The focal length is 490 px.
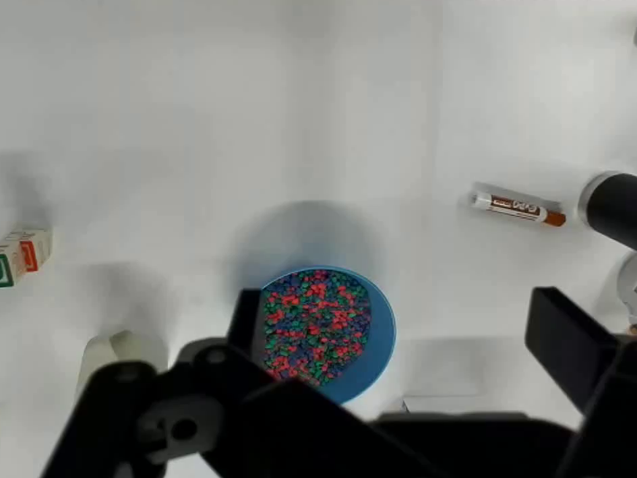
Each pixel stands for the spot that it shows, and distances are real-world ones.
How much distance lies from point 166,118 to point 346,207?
0.663 feet

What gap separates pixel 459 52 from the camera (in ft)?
1.602

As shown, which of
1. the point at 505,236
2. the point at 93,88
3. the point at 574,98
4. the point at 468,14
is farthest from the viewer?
the point at 505,236

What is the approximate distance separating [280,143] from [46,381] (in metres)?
0.375

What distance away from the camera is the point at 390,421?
0.316 feet

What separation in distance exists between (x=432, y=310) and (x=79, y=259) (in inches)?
15.71

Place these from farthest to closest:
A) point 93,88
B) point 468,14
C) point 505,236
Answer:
point 505,236, point 468,14, point 93,88

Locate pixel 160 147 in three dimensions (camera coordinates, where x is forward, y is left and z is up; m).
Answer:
(0.474, 0.152, 0.088)

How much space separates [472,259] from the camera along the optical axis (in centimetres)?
58.0

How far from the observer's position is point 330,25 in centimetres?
46.0

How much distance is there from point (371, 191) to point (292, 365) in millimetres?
216

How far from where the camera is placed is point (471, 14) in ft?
1.565

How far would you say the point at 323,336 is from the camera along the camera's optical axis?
22.22 inches

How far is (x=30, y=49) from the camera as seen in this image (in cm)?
42.5

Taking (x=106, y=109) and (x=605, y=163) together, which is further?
(x=605, y=163)

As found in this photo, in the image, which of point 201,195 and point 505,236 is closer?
point 201,195

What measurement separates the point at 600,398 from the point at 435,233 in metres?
0.474

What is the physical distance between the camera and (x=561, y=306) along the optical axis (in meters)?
0.143

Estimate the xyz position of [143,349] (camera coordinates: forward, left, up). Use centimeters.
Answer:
(54.0, 19.2, -12.2)

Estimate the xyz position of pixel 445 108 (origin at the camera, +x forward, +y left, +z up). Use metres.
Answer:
(0.507, -0.128, 0.133)

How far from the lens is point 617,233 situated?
530 mm

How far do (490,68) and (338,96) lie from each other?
0.156 m

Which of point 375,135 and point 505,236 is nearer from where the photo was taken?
point 375,135
